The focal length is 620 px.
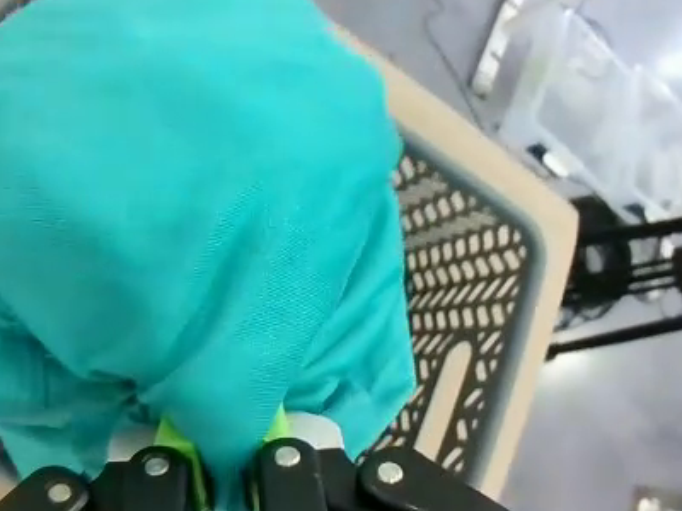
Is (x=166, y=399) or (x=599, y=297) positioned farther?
(x=599, y=297)

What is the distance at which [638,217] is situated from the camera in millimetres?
1877

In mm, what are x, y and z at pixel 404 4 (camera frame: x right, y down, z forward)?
(180, -705, 1633)

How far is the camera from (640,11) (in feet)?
7.535

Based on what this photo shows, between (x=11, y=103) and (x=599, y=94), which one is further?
(x=599, y=94)

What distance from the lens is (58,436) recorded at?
0.420 ft

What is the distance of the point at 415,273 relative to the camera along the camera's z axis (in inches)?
16.22

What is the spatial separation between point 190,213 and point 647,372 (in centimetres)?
207.8

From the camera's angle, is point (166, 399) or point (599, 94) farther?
point (599, 94)

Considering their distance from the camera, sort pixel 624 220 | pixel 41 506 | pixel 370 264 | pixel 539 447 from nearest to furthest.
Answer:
pixel 41 506, pixel 370 264, pixel 539 447, pixel 624 220

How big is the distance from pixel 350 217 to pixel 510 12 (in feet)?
6.103

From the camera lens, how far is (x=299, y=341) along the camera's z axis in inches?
4.66

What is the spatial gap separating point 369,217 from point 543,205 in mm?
416

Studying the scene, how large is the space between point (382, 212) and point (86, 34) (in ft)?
0.242

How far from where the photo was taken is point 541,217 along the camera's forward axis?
0.506 m

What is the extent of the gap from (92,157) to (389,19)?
1628 mm

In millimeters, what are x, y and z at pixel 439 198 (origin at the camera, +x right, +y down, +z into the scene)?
(54, -31, 338)

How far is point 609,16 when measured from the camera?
215.5 cm

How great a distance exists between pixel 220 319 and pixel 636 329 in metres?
1.366

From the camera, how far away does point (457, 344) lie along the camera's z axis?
0.342 metres

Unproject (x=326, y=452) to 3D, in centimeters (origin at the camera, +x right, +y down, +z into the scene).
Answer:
(-0.3, 3.5, 10.7)

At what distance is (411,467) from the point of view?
0.100m

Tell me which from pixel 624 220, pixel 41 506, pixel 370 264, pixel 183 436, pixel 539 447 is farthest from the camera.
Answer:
pixel 624 220
